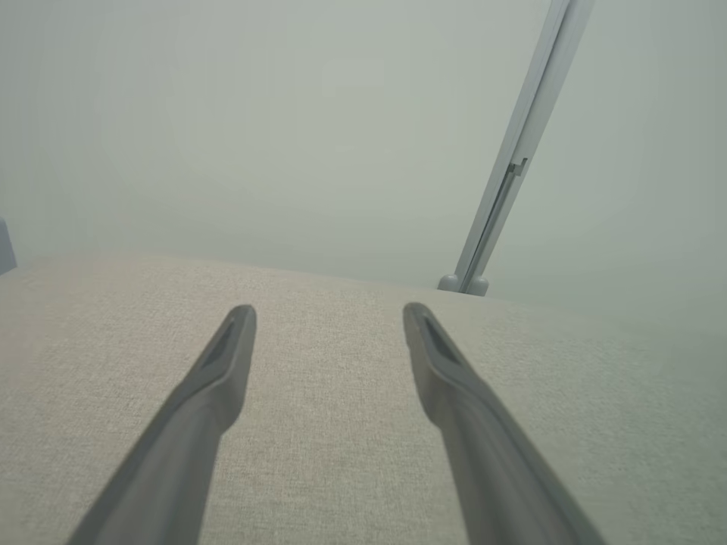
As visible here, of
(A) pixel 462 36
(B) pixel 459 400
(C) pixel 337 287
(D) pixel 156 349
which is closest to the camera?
(B) pixel 459 400

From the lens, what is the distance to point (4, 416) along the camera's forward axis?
0.645 ft

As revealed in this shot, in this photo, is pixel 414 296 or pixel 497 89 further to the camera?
pixel 497 89

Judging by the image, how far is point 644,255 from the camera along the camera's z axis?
2.759 ft

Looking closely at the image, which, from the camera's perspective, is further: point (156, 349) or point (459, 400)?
point (156, 349)

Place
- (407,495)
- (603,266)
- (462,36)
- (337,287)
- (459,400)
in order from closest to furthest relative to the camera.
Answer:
(459,400)
(407,495)
(337,287)
(462,36)
(603,266)

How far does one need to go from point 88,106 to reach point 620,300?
3.789ft

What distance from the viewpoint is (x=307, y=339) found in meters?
0.311

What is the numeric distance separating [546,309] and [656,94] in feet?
1.664

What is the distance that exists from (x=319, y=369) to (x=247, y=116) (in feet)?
1.655

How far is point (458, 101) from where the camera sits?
63.6 cm

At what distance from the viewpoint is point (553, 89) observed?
64.0 centimetres

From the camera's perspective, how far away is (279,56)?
57.3 centimetres

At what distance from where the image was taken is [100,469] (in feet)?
0.599

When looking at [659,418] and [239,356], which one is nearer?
[239,356]

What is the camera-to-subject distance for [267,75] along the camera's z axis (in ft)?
1.923

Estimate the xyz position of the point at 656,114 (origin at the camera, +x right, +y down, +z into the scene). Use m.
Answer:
(0.526, -0.284, 0.685)

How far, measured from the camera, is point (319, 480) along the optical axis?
20.4 centimetres

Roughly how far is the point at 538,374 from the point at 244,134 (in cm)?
56.8

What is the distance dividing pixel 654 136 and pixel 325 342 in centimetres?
76.0

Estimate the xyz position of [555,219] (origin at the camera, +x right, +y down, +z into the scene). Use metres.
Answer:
(0.386, -0.106, 0.780)

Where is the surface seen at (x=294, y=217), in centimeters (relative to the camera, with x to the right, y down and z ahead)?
(-13.4, -10.4, 71.0)

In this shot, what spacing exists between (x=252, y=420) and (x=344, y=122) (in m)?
0.540
